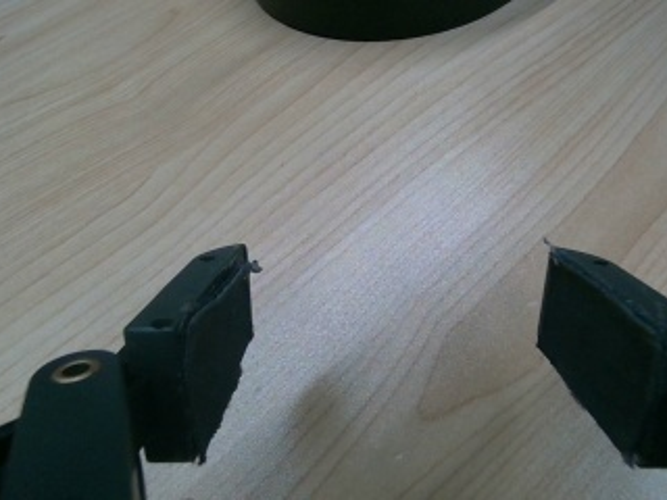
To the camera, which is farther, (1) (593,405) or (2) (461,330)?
(2) (461,330)

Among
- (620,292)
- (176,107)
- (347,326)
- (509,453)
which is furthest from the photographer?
(176,107)

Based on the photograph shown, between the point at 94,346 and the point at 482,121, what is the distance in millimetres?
150

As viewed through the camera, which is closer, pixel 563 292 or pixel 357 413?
pixel 563 292

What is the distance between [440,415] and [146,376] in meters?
0.07

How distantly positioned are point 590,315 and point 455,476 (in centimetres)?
5.3

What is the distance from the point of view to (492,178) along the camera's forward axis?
149 mm

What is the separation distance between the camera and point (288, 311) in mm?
136

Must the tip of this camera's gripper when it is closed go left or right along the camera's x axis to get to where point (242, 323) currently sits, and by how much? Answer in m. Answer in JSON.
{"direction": "left", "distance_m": 0.033}

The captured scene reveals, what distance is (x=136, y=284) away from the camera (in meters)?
0.15

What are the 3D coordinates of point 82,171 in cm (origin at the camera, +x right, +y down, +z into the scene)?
(-9.8, -3.1, 18.1)

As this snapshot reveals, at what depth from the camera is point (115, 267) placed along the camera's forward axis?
0.507ft

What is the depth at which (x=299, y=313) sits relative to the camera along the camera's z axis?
13.5cm

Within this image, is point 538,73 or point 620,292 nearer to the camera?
point 620,292

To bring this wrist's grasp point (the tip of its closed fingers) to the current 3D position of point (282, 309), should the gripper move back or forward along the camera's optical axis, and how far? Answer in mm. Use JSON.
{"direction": "forward", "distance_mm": 24}

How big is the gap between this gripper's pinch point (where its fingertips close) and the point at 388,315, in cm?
2.1

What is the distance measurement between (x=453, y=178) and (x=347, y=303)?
0.187 ft

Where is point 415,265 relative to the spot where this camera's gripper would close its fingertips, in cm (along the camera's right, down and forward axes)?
(1.1, -0.3, 2.4)

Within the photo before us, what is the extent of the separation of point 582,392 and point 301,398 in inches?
2.72

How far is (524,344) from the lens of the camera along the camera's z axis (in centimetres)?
12.0

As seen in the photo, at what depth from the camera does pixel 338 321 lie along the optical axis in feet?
0.43

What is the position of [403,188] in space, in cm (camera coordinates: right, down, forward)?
(2.4, -2.1, 15.3)

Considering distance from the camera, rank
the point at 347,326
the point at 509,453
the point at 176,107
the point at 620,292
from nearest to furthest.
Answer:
1. the point at 620,292
2. the point at 509,453
3. the point at 347,326
4. the point at 176,107

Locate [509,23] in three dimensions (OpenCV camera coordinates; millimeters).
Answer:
(75, -97, 189)

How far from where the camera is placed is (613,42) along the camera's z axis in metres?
0.17

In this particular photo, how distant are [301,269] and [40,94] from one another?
163 mm

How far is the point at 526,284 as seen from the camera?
12.8 centimetres
